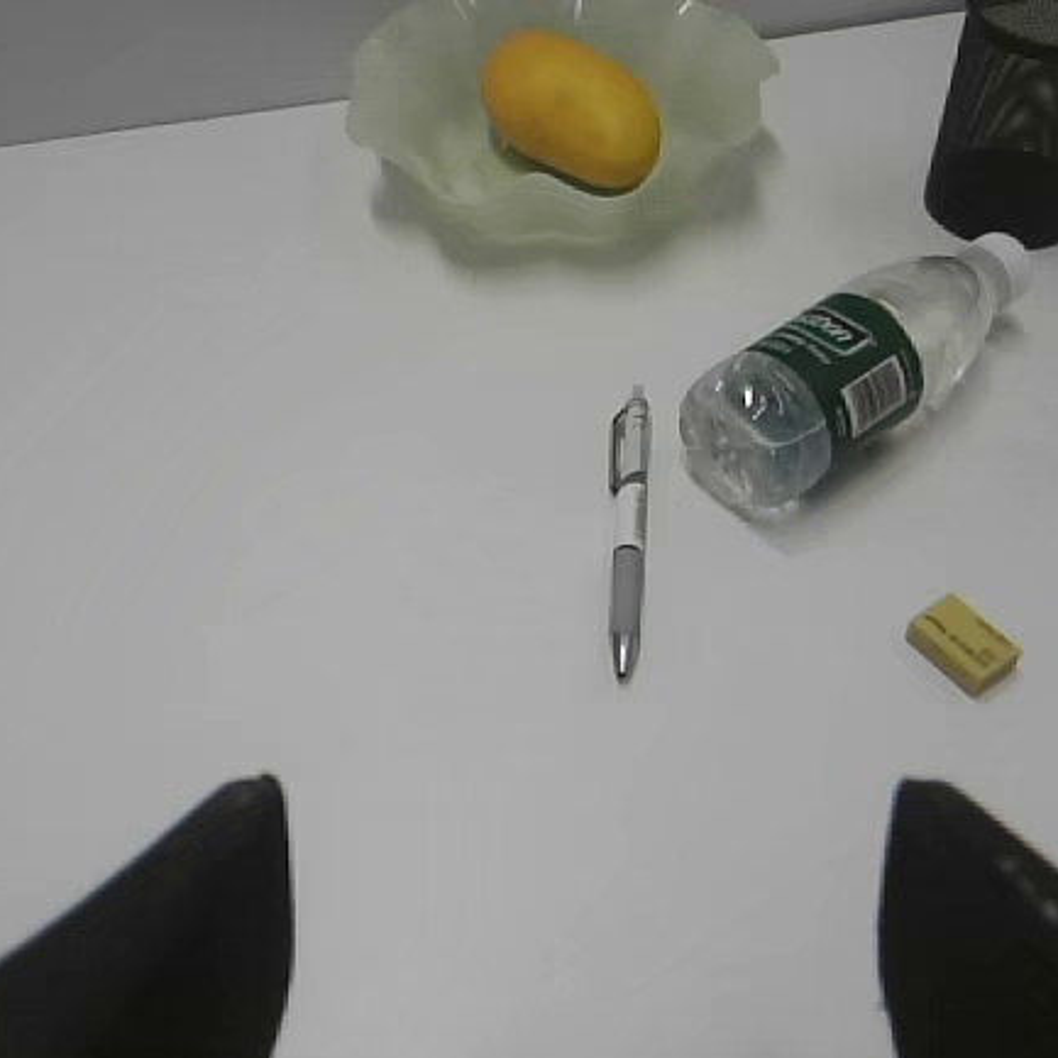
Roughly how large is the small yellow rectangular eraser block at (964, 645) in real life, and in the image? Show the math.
Actual span ≈ 3.4 cm
Edges: (924, 611), (1000, 676)
Apparent span = sqrt((1000 - 924)^2 + (676 - 611)^2) = 100 px
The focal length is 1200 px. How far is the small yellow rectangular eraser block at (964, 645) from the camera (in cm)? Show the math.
Depth = focal length * actual span / apparent span = 1200 * 3.4 / 100 = 40.8 cm
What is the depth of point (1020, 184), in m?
0.556
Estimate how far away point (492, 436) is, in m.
0.504
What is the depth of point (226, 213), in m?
0.614
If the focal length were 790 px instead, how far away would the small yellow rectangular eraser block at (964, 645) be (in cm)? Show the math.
Depth = focal length * actual span / apparent span = 790 * 3.4 / 100 = 26.9 cm
